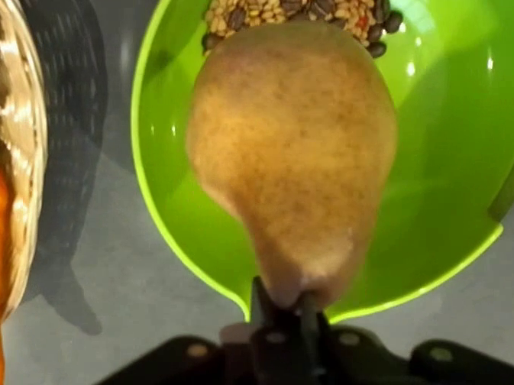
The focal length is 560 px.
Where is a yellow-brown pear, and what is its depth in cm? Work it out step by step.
Position in the image: (292, 118)
Opposite edges: (222, 206), (391, 101)
Apparent span = √((391 - 222)² + (206 - 101)²) = 199 px
Actual span ≈ 5.5 cm
Depth = focal length × actual span / apparent span = 560 × 5.5 / 199 = 15.5 cm
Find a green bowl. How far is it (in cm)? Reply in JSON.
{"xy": [475, 64], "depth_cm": 27.6}
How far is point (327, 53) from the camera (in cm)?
15.2
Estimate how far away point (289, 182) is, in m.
0.146
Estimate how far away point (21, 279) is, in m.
0.274
